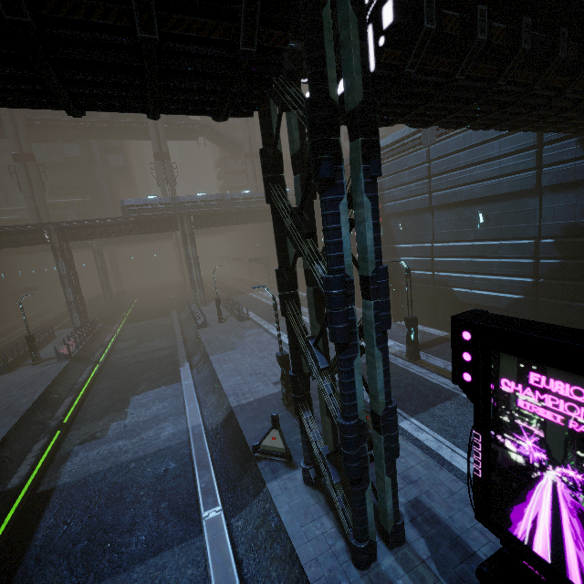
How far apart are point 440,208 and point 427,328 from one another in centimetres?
819

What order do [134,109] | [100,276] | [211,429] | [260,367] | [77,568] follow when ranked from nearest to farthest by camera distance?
[134,109] < [77,568] < [211,429] < [260,367] < [100,276]

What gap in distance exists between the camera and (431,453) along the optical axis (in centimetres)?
957

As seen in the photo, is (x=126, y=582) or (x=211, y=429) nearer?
(x=126, y=582)

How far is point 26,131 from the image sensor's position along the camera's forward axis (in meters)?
37.3

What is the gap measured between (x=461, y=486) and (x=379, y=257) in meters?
7.38

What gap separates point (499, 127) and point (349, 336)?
9.29 meters

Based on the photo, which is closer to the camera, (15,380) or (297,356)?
(297,356)

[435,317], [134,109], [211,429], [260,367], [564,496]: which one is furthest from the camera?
[435,317]

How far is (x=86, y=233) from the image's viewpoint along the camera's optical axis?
1271 inches

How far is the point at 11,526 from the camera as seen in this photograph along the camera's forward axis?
9.89m

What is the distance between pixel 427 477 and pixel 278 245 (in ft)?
26.7

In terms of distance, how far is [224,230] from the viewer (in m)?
58.2

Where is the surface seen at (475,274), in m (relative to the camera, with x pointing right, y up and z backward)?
(10.76, 1.04, -17.09)

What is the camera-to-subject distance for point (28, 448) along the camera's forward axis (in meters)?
14.1

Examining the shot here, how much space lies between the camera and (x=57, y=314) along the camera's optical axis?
47.3 metres

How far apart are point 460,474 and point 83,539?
1192 cm

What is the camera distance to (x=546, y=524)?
3656 millimetres

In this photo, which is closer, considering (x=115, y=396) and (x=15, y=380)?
(x=115, y=396)

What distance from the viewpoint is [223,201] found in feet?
122

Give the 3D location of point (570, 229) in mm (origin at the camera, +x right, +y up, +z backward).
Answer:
(12210, 2738, -12789)

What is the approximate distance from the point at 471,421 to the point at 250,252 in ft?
172

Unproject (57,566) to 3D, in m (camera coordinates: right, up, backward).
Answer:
(-6.87, -8.05, -8.57)
